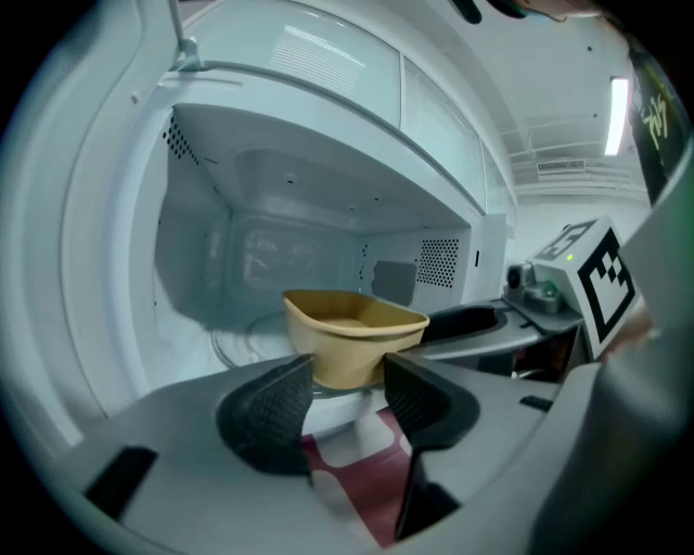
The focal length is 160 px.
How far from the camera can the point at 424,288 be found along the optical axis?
0.24 metres

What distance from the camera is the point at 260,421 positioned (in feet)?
0.15

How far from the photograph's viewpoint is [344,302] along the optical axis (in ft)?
0.69

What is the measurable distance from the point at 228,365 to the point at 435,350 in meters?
0.16

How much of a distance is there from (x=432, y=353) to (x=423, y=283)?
0.16 metres

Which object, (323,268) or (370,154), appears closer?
(370,154)

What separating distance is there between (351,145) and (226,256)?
0.29 m

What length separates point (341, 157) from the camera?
93mm

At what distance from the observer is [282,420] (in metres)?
0.06

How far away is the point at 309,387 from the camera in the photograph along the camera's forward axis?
88 mm

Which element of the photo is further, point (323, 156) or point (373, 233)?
point (373, 233)

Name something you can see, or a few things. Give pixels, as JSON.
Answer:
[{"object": "glass turntable", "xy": [244, 336]}, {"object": "container", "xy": [352, 325]}]

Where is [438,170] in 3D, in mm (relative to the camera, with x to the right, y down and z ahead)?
(81, -100, 123)

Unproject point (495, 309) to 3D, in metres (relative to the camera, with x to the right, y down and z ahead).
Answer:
(0.141, 0.030, 0.127)

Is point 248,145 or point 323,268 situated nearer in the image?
point 248,145

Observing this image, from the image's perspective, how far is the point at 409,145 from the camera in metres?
0.10

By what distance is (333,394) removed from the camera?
12.0 cm

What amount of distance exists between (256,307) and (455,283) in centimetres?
34.6
